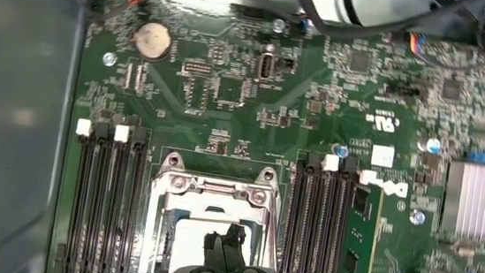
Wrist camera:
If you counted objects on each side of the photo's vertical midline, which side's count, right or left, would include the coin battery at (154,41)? left
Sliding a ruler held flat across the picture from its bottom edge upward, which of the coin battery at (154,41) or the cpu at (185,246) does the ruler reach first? the cpu
